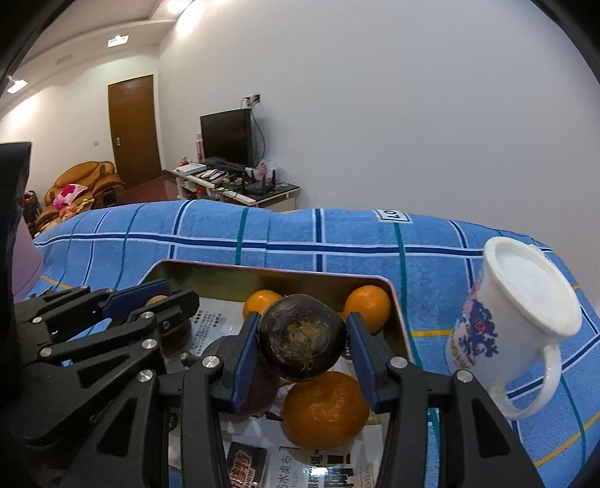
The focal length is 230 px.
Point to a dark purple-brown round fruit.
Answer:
[302, 340]

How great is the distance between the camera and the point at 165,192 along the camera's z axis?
2.90 metres

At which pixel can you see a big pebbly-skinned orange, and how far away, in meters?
(324, 409), 0.098 meters

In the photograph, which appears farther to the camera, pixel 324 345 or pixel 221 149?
pixel 221 149

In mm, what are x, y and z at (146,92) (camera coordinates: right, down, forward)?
(-2819, -3015, 2612)

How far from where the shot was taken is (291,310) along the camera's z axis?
0.11m

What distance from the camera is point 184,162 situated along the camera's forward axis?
6.924 ft

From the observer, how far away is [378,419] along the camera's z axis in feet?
0.39

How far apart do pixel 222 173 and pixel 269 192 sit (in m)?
0.64

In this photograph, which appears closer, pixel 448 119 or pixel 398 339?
pixel 398 339

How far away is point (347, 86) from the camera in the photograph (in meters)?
0.94

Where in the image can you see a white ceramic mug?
[525,319]

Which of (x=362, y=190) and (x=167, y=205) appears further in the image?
(x=362, y=190)

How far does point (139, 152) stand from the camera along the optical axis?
312.5 centimetres

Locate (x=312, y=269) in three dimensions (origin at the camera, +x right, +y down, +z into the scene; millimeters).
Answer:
(9, 10, 204)

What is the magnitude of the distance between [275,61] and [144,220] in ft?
5.16

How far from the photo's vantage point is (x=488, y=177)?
0.69 metres

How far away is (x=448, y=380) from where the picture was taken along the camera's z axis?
0.07 metres

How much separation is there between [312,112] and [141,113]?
149.59 inches

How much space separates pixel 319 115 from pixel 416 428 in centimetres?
141.1
